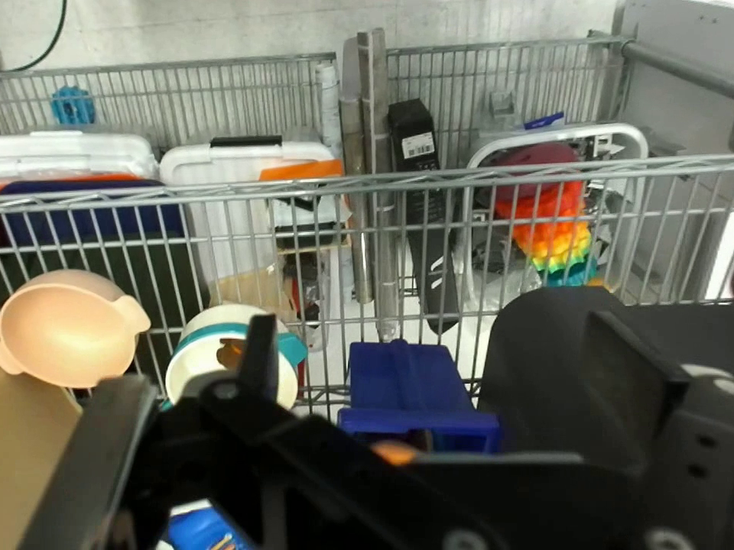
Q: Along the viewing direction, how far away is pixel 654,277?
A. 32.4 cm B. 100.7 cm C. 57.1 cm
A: B.
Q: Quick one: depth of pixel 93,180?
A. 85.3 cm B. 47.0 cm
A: A.
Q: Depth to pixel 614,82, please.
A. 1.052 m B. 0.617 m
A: A.
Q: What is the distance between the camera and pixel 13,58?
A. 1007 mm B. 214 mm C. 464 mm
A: A.
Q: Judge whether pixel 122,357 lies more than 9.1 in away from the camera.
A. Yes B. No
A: A.
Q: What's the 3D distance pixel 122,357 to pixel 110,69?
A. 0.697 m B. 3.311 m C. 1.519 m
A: A.
